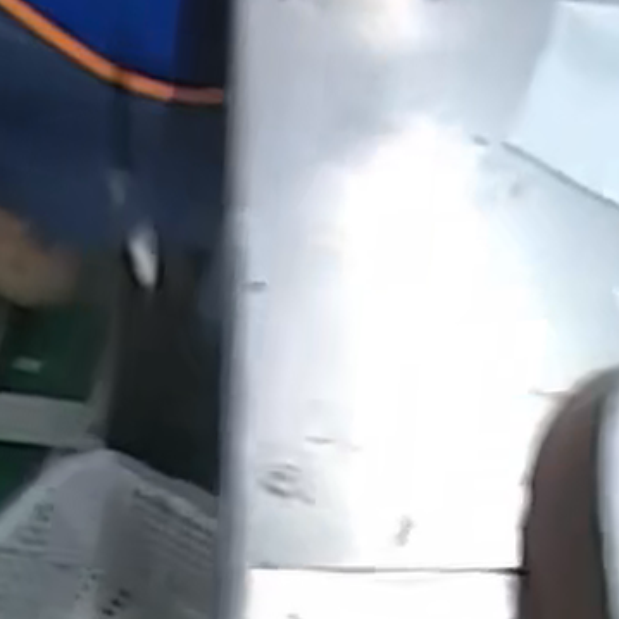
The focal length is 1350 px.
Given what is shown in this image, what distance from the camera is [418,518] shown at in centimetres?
36.6

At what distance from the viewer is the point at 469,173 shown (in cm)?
47.1

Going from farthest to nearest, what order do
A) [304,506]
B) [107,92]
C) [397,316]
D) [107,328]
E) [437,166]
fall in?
1. [107,328]
2. [107,92]
3. [437,166]
4. [397,316]
5. [304,506]

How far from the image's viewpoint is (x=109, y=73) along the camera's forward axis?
2.877 feet

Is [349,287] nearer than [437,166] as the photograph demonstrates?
Yes

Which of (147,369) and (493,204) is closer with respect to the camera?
(493,204)

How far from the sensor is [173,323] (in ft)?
4.018

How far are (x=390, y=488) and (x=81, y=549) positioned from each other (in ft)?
2.417

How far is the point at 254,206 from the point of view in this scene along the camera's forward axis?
1.479 feet

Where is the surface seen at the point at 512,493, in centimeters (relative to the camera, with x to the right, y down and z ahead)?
(5.6, 5.1, 36.7)

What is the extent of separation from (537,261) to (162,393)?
0.908 meters

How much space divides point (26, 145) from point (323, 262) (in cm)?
55.9

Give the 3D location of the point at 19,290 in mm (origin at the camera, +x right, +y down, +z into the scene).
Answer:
(-254, -16, 1208)

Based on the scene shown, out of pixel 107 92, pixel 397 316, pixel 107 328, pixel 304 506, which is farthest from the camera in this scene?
pixel 107 328

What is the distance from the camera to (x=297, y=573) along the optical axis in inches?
14.08

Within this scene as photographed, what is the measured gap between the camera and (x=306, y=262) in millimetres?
437

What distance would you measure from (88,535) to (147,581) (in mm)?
59

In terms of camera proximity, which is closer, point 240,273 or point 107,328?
point 240,273

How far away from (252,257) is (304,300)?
22 millimetres

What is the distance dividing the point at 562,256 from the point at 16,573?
0.672 m

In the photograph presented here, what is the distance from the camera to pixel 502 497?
1.204 ft

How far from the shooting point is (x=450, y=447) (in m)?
0.382

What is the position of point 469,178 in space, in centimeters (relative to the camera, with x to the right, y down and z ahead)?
(5.5, -4.5, 47.0)
